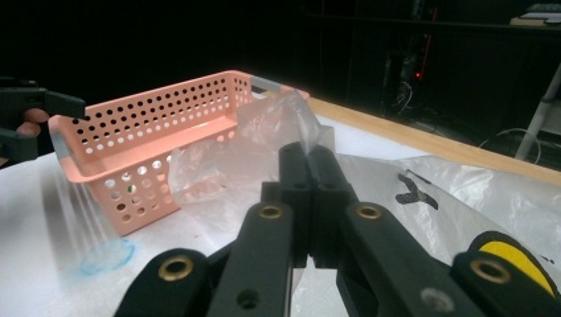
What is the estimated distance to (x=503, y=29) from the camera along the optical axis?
2.705ft

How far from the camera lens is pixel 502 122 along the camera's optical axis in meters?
1.469

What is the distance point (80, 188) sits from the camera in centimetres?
38.3

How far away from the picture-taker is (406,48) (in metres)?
1.802

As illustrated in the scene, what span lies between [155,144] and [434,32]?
962mm

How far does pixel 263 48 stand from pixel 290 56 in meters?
0.148

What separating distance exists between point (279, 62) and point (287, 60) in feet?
0.145

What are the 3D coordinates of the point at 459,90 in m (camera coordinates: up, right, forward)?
(0.395, 1.045, 1.660)

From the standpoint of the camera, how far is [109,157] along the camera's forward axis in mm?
437

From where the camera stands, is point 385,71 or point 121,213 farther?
point 385,71

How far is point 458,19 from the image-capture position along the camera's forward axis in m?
1.694

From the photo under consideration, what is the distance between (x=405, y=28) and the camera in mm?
1030

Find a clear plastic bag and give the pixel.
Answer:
[218, 172]

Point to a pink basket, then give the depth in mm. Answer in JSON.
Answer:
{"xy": [132, 119], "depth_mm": 449}

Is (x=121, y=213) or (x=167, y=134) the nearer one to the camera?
(x=121, y=213)

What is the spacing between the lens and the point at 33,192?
38.0 centimetres

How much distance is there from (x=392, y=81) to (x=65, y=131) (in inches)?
70.35

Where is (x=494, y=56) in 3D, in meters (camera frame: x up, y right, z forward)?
(0.520, 1.087, 1.449)

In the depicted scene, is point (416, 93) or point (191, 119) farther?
point (416, 93)
